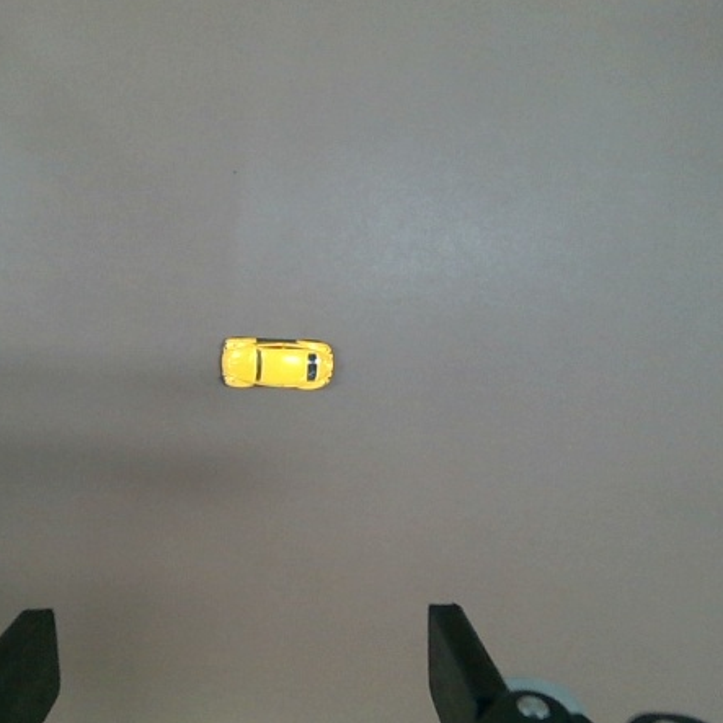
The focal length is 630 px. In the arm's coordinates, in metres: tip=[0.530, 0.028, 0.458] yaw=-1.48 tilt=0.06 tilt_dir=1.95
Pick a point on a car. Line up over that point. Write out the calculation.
Car: at (278, 361)
Going straight down, the gripper lands at: (295, 388)
Offset right in the picture ≈ -0.016 m
Offset up in the picture ≈ 0.027 m
Picture right, in the arm's axes = (cos(yaw), sin(yaw)) = (cos(-1.48), sin(-1.48)) = (0.091, -0.996)
Picture up, in the arm's axes = (-sin(yaw), cos(yaw)) = (0.996, 0.091)
Move = offset right × picture right + offset up × picture up = -0.016 × (0.091, -0.996) + 0.027 × (0.996, 0.091) = (0.025, 0.018) m
Target = tip + move = (0.530, 0.028) + (0.025, 0.018) = (0.555, 0.046) m
Distance to move = √(0.025² + 0.018²) = 0.031 m
Lined up already (within 0.02 m)? 0.031 ≥ 0.02, so no
